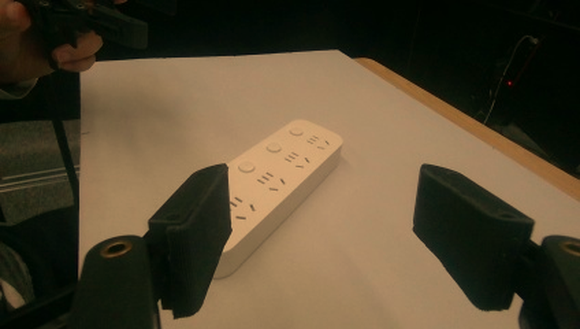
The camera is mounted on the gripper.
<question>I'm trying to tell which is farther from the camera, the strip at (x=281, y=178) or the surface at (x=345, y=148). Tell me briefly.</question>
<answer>The surface at (x=345, y=148), it's more distant.</answer>
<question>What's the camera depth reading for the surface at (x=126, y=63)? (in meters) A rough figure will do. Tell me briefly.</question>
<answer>Close to 0.50 metres.</answer>
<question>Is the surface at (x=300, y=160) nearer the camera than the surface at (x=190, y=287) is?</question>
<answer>No.</answer>
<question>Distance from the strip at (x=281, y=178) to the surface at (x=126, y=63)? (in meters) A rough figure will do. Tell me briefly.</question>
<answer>Roughly 0.39 metres.</answer>
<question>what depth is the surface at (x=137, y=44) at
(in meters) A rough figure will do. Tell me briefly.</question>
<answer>Its depth is about 0.26 metres.</answer>
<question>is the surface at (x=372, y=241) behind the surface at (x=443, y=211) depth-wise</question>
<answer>Yes.</answer>
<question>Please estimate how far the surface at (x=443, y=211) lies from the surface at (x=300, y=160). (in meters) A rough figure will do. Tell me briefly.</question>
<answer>They're about 0.22 metres apart.</answer>
